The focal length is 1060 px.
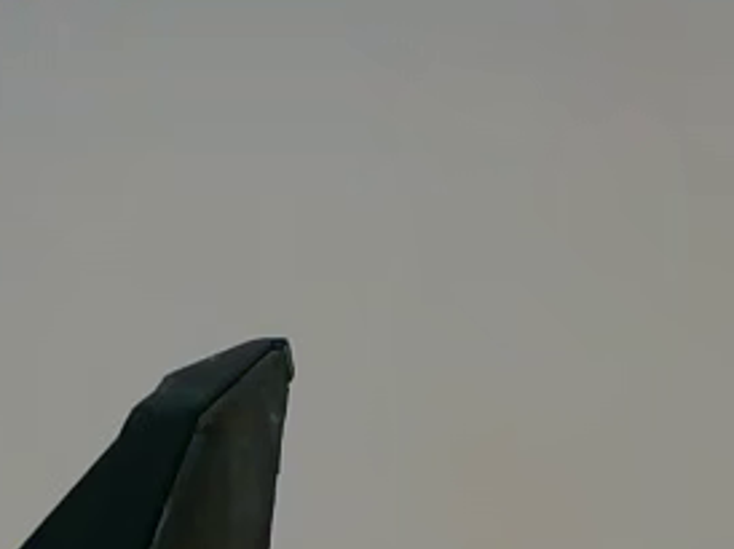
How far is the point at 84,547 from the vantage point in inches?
3.29

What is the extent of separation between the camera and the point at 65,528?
0.283ft

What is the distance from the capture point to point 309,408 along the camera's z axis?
0.231 metres

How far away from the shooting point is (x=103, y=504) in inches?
3.46

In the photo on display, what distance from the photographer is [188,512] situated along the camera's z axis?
9.0cm
